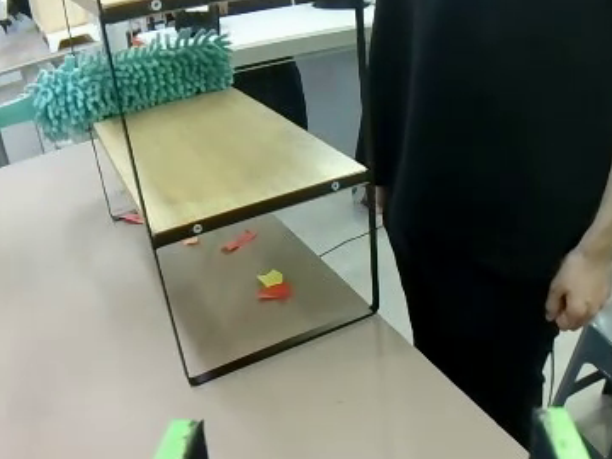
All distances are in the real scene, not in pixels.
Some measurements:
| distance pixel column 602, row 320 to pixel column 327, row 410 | 0.955 m |
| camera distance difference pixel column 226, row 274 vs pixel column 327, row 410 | 0.204 m |
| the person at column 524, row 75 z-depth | 0.548 m |
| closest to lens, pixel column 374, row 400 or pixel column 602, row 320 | pixel column 374, row 400 |
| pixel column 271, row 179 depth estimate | 0.554 m |
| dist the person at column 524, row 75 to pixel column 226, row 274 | 0.402 m |
